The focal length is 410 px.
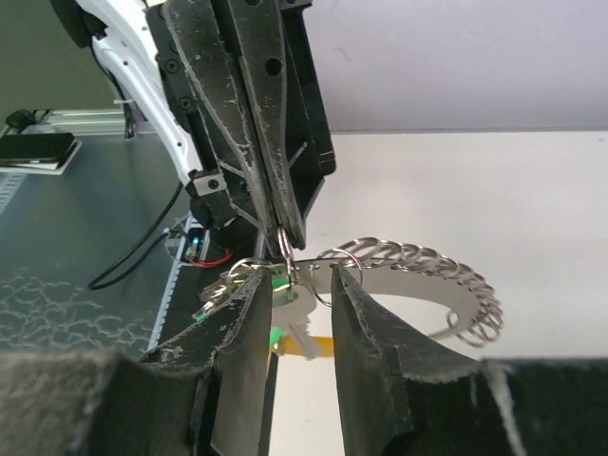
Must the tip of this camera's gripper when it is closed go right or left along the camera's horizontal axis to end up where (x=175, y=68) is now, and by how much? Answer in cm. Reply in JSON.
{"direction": "left", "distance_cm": 6.1}

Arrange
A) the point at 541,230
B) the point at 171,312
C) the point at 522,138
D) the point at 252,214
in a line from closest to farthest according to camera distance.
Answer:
1. the point at 252,214
2. the point at 171,312
3. the point at 541,230
4. the point at 522,138

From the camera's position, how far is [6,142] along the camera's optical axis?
78.0cm

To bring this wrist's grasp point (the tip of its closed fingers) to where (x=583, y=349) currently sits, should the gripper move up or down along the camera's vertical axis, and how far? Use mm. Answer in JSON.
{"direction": "down", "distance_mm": 127}

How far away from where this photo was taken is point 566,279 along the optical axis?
539 millimetres

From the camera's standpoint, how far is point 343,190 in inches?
26.31

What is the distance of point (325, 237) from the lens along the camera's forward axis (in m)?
0.615

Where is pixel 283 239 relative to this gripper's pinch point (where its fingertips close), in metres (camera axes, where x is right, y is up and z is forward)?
(-0.006, 0.013, 0.006)

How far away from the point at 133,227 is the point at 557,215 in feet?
2.140

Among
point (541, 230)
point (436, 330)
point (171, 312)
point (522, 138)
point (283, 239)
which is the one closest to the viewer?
point (283, 239)

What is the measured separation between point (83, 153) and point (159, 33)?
0.686m

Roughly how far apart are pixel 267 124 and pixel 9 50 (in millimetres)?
1019

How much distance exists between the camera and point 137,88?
471mm

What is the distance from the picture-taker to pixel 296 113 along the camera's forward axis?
20.6 cm

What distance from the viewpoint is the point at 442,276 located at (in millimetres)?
168

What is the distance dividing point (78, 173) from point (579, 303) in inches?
32.23

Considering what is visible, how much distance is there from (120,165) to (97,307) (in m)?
0.291

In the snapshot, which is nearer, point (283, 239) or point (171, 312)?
point (283, 239)

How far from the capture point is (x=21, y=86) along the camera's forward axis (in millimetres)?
942

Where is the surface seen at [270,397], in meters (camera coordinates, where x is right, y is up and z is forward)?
(-0.039, -0.198, 0.477)

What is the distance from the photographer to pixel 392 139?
737 mm

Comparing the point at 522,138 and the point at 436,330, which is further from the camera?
the point at 522,138

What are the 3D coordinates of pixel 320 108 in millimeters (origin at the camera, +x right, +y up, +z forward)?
(9, 63, 215)

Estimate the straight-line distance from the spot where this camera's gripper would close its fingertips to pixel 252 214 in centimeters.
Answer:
6.5

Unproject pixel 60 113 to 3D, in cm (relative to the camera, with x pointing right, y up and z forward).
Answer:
(-52.0, 24.5, 86.8)

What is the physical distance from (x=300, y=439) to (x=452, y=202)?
40.6 centimetres

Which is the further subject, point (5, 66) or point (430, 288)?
point (5, 66)
